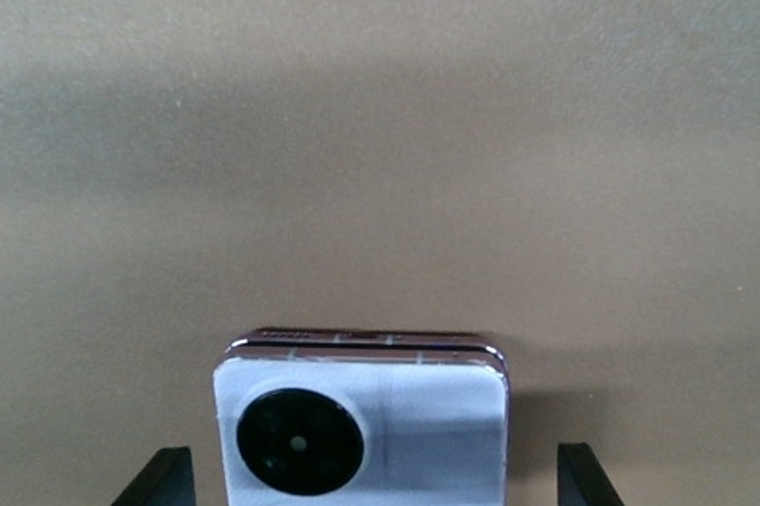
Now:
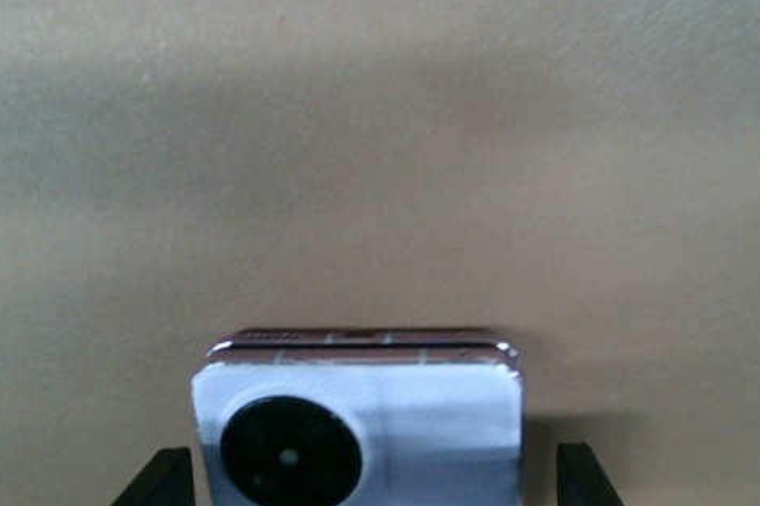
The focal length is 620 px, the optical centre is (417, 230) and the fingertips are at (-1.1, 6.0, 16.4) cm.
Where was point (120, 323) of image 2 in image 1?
[148, 319]
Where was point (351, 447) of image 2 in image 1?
[355, 436]
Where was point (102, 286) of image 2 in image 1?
[133, 286]
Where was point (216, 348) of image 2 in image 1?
[234, 345]
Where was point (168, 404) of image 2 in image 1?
[189, 394]
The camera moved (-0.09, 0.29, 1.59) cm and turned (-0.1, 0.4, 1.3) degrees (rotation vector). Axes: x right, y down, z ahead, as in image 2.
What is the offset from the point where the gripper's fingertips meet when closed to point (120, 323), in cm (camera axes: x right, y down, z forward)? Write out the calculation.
Match in image 1: (148, 319)
Lens distortion: small
Without the rotation = (148, 319) rotated by (0.1, -0.4, -1.3) degrees = (145, 324)
Shift in x = 145 − 120 = 25 px
Pixels from centre = 145 − 417 = -272 px
Depth = (focal length × move right − pixels from centre × move ahead) / shift = (620 × (-0.09) − (-272) × 1.59) / 25 = (-55.8 − (-432.48)) / 25 = 376.68 / 25 = 15.1 cm
Right of the camera = (x − centre x) × depth / focal length = (120 − 417) × 15.1 / 620 = -7.2 cm
Down from the camera = (y − centre y) × depth / focal length = (323 − 230) × 15.1 / 620 = 2.3 cm
Offset = (right, down, depth) − fingertips = (-7.2, 2.3, 15.1) − (-1.1, 6.0, 16.4) = (-6.1, -3.7, -1.3) cm
Is that point where the fingertips would close? no
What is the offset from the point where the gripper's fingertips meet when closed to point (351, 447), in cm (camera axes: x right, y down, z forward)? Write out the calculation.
Match in image 1: (355, 436)
Lens distortion: small, but there's too little parallax to triangulate reliably
Depth by eye ≈ 13.5 cm
Right of the camera = (x − centre x) × depth / focal length = (351 − 417) × 13.5 / 620 = -1.4 cm
Down from the camera = (y − centre y) × depth / focal length = (447 − 230) × 13.5 / 620 = 4.7 cm
Offset = (right, down, depth) − fingertips = (-1.4, 4.7, 13.5) − (-1.1, 6.0, 16.4) = (-0.3, -1.3, -2.9) cm
Is that point where the fingertips would close? maybe
